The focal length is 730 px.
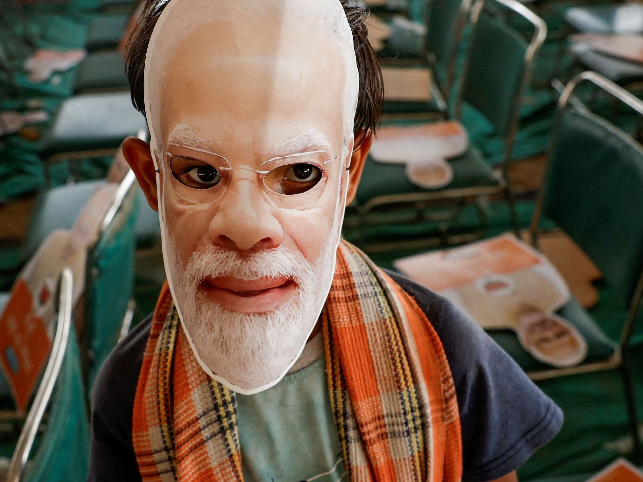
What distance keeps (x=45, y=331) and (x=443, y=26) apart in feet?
6.00

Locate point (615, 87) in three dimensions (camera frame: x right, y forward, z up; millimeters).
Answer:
(649, 1700, 344)

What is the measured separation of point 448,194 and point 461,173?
8 cm

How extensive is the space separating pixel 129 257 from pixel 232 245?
0.93 metres

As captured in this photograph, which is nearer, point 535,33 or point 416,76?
point 535,33

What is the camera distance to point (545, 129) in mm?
3290

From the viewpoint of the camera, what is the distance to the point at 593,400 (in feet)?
6.66

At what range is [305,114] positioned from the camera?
0.59 metres

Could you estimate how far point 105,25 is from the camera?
325cm

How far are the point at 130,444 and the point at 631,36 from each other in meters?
2.73

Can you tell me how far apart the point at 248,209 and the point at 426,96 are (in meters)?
2.03

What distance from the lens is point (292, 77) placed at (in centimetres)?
58

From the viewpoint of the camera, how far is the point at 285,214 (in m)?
0.59

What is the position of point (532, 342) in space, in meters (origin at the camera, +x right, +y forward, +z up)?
(0.42, 1.52, -0.20)

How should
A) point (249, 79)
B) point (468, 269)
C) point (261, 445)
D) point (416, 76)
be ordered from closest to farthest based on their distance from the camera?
point (249, 79), point (261, 445), point (468, 269), point (416, 76)

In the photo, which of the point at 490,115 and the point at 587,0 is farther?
the point at 587,0

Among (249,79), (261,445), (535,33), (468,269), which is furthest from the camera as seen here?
(535,33)

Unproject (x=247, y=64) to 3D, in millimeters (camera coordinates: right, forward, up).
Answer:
(-59, 567, 139)

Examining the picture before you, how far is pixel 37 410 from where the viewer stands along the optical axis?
0.81 metres

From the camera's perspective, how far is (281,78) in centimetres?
58

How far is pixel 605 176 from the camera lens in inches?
63.3

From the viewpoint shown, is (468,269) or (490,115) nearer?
(468,269)

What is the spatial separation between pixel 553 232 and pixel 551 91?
4.22ft
